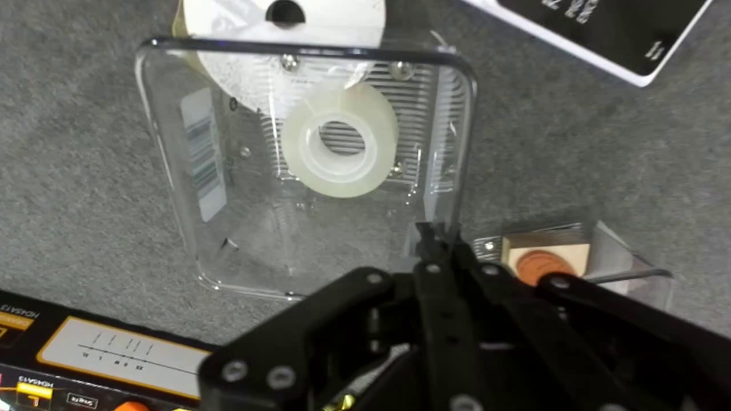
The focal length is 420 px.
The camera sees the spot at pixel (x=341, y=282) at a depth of 11.7 centimeters.
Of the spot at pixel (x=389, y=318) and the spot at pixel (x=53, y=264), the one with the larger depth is the spot at pixel (x=53, y=264).
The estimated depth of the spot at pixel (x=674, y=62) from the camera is 24.5 centimeters.
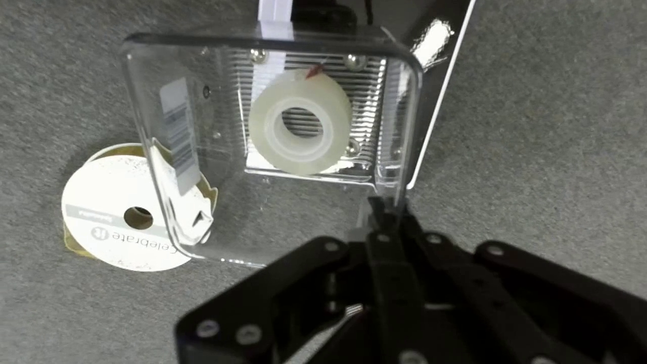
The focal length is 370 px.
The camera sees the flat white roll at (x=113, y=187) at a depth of 25.4 centimeters.
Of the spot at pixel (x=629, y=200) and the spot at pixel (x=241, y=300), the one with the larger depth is the spot at pixel (x=629, y=200).
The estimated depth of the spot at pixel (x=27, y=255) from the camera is 29.0 centimeters.
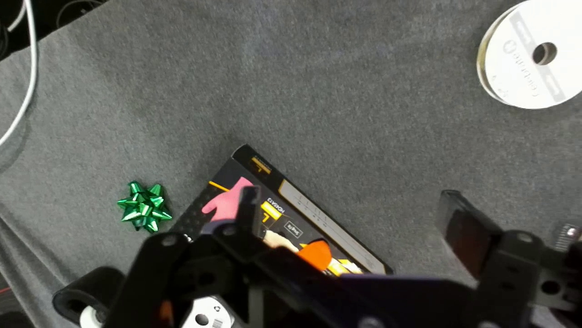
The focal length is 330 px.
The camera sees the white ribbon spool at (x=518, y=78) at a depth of 31.9 centimeters.
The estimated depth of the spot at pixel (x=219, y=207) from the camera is 35.8 centimeters.
